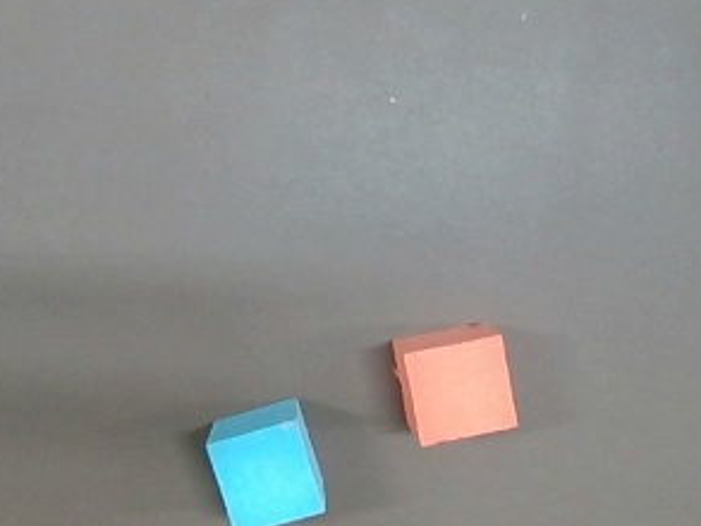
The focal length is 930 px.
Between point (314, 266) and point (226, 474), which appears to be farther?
point (314, 266)

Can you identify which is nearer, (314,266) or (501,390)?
(501,390)

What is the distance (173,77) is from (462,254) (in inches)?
8.80

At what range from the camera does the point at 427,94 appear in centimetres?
61.0

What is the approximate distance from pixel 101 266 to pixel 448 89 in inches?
10.11

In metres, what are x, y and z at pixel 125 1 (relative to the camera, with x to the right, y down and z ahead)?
(-0.147, -0.171, 0.593)

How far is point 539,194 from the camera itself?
2.033ft

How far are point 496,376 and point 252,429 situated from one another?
6.01 inches

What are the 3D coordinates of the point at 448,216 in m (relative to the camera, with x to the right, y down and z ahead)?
(0.064, -0.031, 0.617)

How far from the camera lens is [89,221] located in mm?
604

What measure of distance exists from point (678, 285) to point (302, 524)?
30.0 centimetres

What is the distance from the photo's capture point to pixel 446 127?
612 mm

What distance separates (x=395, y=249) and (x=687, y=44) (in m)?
0.24

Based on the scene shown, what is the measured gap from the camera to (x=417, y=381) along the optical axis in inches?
22.27

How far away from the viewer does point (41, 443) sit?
0.61 m

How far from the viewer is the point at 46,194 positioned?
60.0cm

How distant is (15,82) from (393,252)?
10.69 inches

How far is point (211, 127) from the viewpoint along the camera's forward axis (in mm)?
603

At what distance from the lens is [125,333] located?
2.005ft

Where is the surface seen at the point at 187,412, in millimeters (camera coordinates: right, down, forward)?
(-109, 100, 618)

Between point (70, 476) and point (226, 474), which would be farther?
point (70, 476)
